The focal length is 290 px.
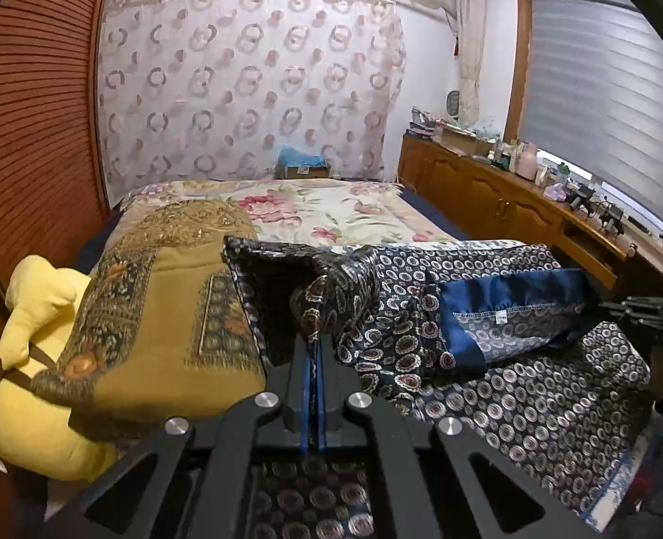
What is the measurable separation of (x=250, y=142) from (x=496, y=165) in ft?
5.41

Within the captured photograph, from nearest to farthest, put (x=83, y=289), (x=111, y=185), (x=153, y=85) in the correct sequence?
(x=83, y=289)
(x=153, y=85)
(x=111, y=185)

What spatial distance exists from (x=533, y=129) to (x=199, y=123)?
89.50 inches

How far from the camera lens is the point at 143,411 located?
0.12 meters

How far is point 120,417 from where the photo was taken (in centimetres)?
11.6

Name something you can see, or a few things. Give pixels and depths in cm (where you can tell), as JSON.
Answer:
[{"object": "yellow soft toy", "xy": [35, 312]}, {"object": "patterned garment", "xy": [411, 326]}, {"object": "window blind", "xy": [599, 95]}, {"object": "small white label", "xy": [499, 316], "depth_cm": 24.6}, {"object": "dark circle-print cloth", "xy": [552, 401]}]

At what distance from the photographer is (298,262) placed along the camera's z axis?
0.474ft

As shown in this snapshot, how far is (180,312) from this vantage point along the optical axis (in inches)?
7.10

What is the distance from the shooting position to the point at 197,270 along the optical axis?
222 mm

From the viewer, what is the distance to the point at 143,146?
1.51 metres

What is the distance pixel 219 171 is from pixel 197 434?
2048 mm

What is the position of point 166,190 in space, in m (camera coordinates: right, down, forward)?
(-0.718, -0.347, 1.085)

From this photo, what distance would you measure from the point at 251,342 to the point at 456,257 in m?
0.33

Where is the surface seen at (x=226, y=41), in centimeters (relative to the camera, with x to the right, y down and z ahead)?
(-64.3, -146.7, 132.5)

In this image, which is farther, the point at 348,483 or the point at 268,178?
the point at 268,178

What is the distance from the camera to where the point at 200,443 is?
6.0 cm

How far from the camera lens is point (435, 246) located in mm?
418

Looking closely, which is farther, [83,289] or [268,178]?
[268,178]
